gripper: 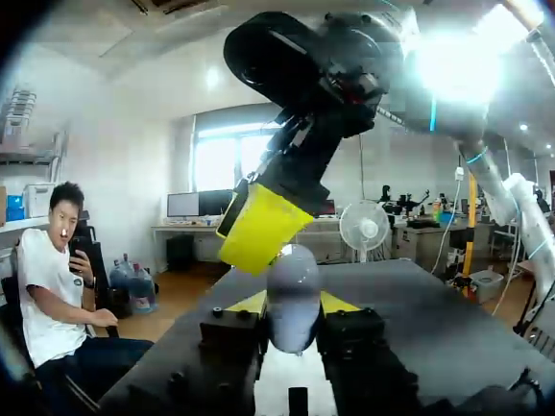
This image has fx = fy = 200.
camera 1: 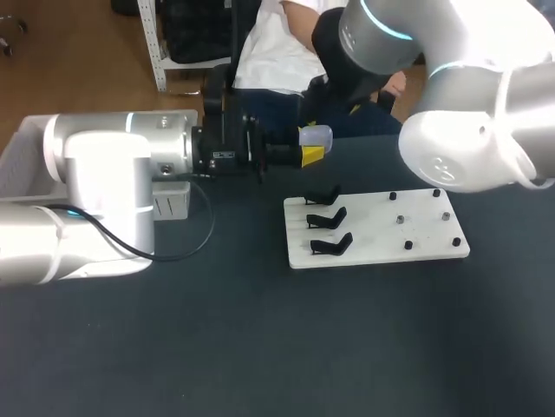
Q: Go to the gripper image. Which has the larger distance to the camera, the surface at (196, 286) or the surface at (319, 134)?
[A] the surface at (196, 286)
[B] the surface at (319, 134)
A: [A]
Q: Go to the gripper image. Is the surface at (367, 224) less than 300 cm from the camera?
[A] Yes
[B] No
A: [A]
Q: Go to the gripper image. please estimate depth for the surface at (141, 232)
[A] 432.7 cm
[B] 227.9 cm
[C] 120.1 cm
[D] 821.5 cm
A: [B]
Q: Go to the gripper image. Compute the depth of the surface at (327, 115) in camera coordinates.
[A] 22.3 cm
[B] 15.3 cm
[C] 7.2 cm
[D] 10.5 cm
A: [D]
